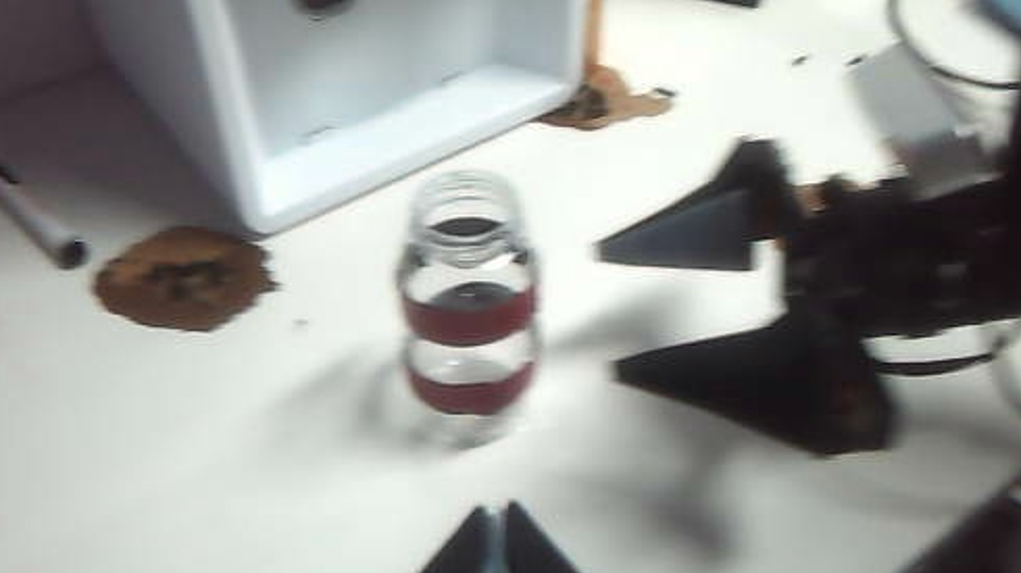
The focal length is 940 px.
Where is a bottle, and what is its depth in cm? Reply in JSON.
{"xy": [467, 276], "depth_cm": 38.0}
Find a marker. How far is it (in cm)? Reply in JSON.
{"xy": [61, 244], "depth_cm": 55.8}
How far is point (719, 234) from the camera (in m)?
0.411
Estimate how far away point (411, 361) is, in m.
0.425
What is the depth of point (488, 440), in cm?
45.8
